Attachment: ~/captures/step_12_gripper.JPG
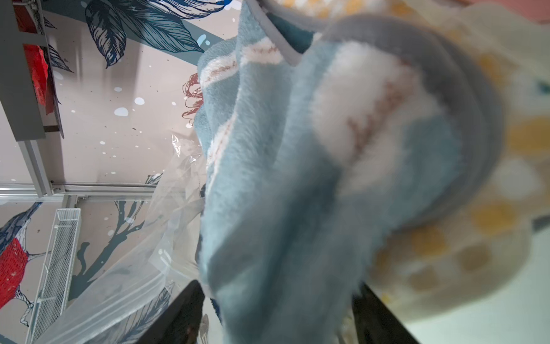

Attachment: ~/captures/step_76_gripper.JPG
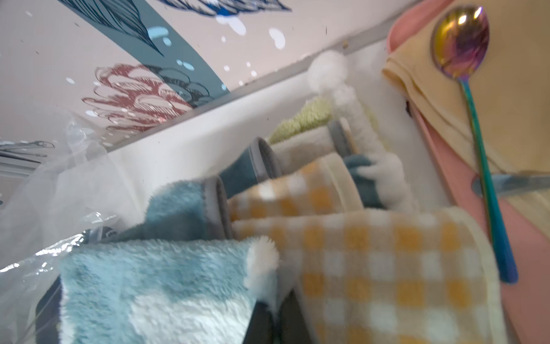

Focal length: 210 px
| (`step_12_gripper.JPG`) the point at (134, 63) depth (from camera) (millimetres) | 481 |
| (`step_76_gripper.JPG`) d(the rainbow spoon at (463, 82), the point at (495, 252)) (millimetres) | 132 |
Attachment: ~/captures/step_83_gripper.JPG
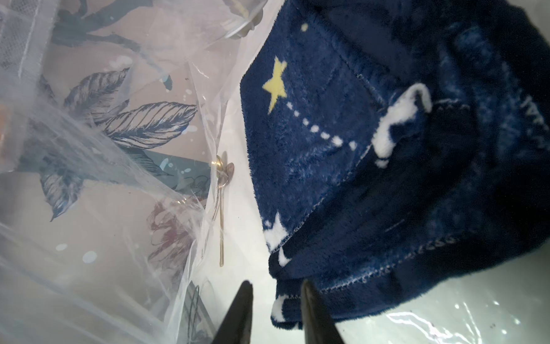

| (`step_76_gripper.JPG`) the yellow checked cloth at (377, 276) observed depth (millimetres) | 106 |
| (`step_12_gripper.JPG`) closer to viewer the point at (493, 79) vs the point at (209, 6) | point at (493, 79) |
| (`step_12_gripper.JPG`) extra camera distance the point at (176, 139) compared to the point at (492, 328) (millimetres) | 510 |
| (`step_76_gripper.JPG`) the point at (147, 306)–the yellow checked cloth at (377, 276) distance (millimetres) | 131 |
